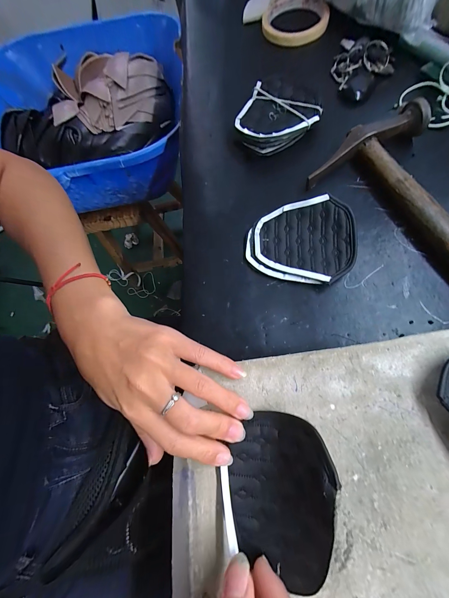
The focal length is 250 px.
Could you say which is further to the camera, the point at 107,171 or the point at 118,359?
the point at 107,171

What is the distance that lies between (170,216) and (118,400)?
1.054m

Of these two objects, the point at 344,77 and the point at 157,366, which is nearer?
the point at 157,366

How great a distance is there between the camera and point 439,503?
16.2 centimetres

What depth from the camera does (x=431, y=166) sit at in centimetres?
26.0

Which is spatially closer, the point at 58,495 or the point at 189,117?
the point at 58,495

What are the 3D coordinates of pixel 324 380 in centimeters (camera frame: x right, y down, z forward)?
(7.9, 6.4, 19.6)

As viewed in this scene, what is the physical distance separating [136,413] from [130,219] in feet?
1.936

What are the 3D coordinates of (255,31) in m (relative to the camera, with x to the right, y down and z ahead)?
(0.046, -0.392, 0.368)

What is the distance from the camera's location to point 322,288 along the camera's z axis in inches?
9.54

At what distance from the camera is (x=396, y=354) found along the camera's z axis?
0.192 meters

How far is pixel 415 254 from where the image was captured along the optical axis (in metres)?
0.238

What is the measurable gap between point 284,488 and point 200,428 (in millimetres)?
69

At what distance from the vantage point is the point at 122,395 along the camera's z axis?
0.179 metres

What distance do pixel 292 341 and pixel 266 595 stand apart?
162 mm

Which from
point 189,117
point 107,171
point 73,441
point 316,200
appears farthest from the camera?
point 107,171

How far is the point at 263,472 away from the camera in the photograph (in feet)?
0.601

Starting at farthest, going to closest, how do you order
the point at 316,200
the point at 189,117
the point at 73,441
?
the point at 189,117, the point at 73,441, the point at 316,200

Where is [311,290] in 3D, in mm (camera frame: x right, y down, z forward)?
(86, -9, 246)

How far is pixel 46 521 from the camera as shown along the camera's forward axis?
258 mm

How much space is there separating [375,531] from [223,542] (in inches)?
4.05

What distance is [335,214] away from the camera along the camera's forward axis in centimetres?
24.3
